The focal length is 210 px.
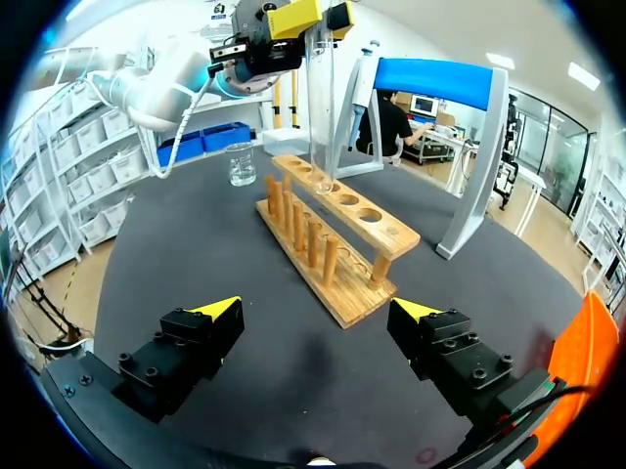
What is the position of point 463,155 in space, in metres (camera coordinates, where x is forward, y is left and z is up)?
(1.334, -1.223, 0.608)

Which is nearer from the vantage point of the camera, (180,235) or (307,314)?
(307,314)

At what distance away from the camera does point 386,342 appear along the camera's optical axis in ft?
0.52

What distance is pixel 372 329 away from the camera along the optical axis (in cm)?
17.1

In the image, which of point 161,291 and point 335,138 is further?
point 335,138

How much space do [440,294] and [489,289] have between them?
85mm

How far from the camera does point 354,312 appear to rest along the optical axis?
0.17 m

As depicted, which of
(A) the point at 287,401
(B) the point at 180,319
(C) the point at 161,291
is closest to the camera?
(B) the point at 180,319

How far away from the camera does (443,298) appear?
19.2 centimetres

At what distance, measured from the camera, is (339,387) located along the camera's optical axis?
0.419 ft

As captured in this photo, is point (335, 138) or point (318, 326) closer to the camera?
point (318, 326)

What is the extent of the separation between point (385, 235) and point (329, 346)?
0.11 metres

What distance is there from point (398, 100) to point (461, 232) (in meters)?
3.28

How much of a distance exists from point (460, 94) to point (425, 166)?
127.54 inches

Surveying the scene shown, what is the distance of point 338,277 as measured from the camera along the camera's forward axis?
20.8 centimetres

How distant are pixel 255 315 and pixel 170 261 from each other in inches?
6.21

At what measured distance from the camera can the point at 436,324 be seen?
0.06 meters

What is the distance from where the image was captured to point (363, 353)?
0.500ft

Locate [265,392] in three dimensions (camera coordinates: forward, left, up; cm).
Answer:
(12.2, 4.1, -13.1)

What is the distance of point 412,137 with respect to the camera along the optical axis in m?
1.52

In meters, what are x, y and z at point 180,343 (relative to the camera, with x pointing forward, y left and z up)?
(0.055, 0.051, -0.043)

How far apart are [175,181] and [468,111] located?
6.23 metres

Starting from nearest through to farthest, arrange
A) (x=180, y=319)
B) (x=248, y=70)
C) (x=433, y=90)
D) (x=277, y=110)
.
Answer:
(x=180, y=319) < (x=248, y=70) < (x=433, y=90) < (x=277, y=110)
